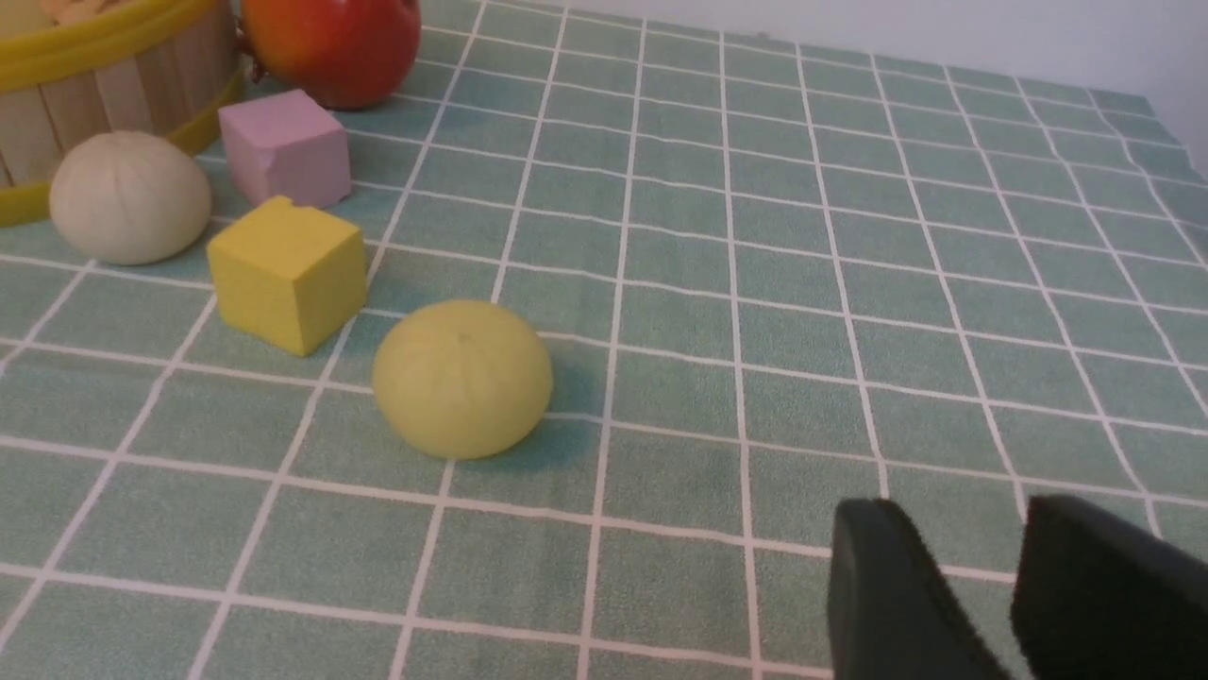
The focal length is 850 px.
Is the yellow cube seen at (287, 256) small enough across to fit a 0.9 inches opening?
no
